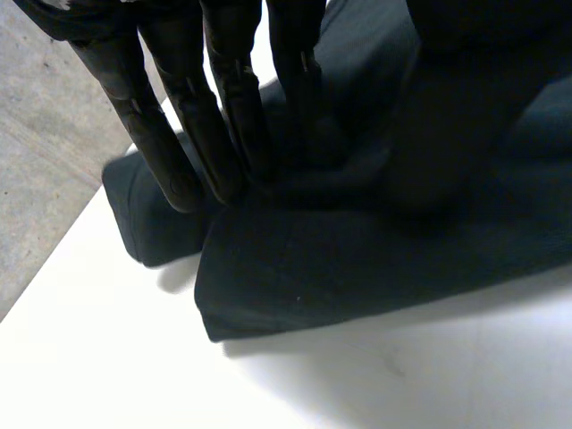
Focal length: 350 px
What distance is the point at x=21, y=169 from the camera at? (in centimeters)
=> Approx. 46.7 cm.
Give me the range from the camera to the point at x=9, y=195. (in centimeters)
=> Approx. 45.6 cm.
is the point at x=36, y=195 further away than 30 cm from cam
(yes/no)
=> Yes.
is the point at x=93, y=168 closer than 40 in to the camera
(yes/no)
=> Yes.
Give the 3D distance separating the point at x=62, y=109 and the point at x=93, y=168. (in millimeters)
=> Approx. 92 mm.
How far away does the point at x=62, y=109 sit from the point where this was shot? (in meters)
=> Approx. 0.504 m.
